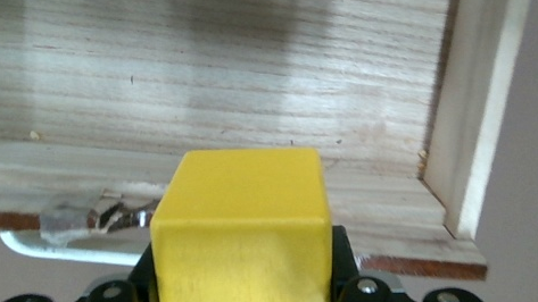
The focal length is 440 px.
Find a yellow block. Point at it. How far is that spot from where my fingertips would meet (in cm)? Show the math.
Where the fingertips would meet: at (251, 246), depth ~ 16.4 cm
Yellow block: at (240, 224), depth ~ 11.6 cm
Ahead = object depth - fingertip depth = 11.6 - 16.4 = -4.8 cm
Right of the fingertips ~ 0.0 cm
Down from the fingertips ~ -2.4 cm
Total distance = sqrt(ahead**2 + right**2 + down**2) = sqrt((-4.8)**2 + 0.0**2 + (-2.4)**2) = 5.4 cm
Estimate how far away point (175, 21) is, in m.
0.239
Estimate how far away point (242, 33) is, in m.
0.241
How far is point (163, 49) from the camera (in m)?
0.242
